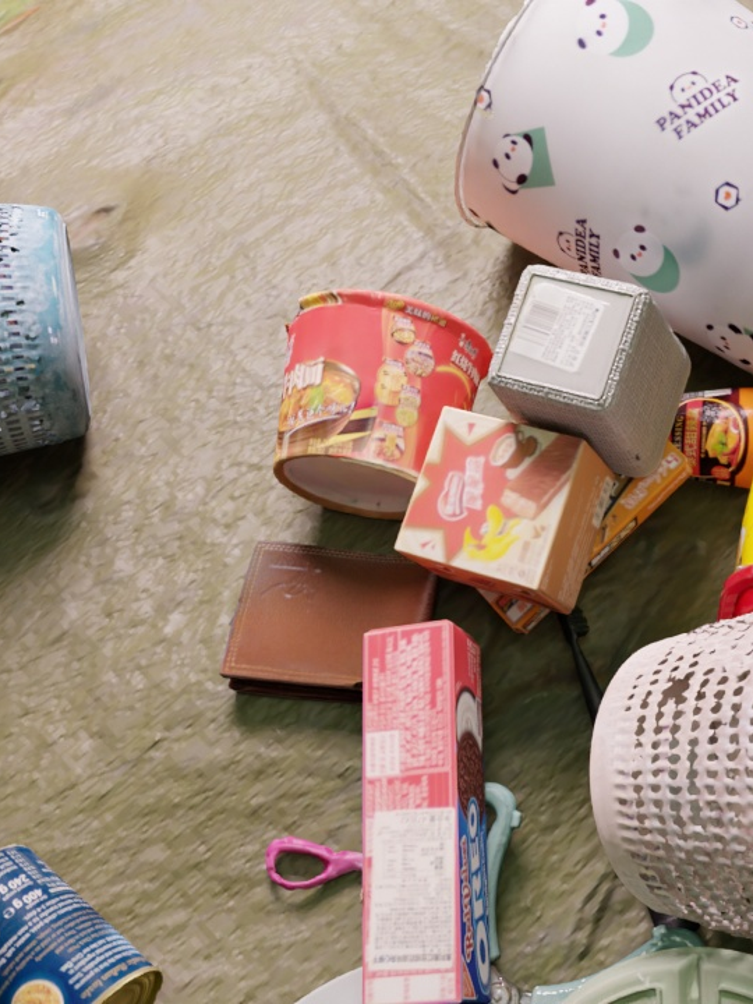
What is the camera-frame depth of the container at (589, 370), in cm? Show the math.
Edge pixels: (497, 342), (681, 401)
Physical span across the line of sight ~ 11.5 cm
Span in pixels = sqrt((681 - 497)**2 + (401 - 342)**2) = 193 px
Focal length ~ 1280 px
Distance from the camera = focal length * physical span / span in pixels = 1280 * 11.5 / 193 = 76.3 cm
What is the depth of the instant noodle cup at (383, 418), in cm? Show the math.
Edge pixels: (381, 292), (381, 518)
Physical span across the line of sight ~ 14.5 cm
Span in pixels = 518 - 292 = 226 px
Distance from the camera = focal length * physical span / span in pixels = 1280 * 14.5 / 226 = 82.1 cm
